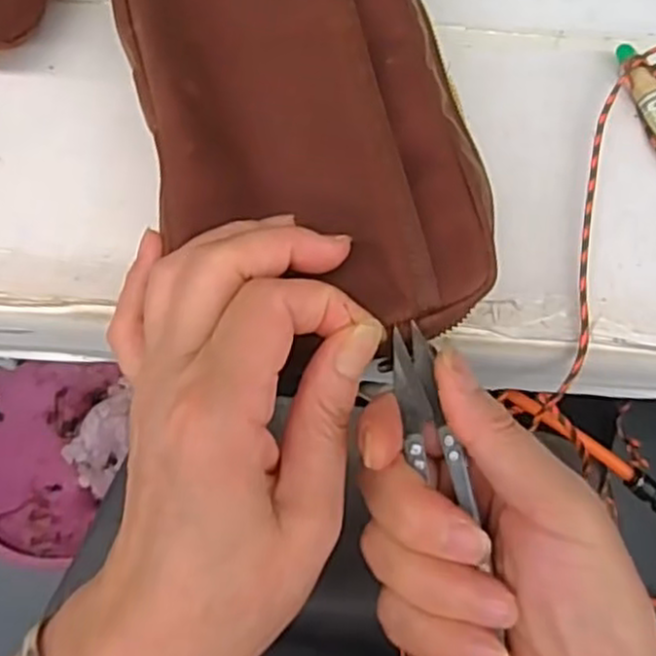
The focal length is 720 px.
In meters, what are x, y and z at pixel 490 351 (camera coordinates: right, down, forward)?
(0.068, 0.007, 0.309)

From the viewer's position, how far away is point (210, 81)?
0.270 m

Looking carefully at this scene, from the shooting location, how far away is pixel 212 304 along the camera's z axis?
0.226 metres

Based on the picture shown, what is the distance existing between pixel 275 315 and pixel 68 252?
133 millimetres

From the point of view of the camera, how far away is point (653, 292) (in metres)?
0.306

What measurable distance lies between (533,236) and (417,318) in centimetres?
9.5

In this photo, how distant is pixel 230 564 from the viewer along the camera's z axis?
218 millimetres

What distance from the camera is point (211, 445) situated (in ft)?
0.691

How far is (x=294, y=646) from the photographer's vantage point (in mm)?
446

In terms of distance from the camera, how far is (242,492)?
8.46 inches

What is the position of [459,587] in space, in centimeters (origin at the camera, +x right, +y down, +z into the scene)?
(4.0, 7.4, 23.5)

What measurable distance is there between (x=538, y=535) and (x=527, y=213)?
14.7 cm

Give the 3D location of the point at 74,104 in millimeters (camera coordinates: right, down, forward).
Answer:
(-119, -106, 330)

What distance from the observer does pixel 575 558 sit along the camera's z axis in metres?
0.227

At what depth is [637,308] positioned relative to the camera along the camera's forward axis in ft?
0.997
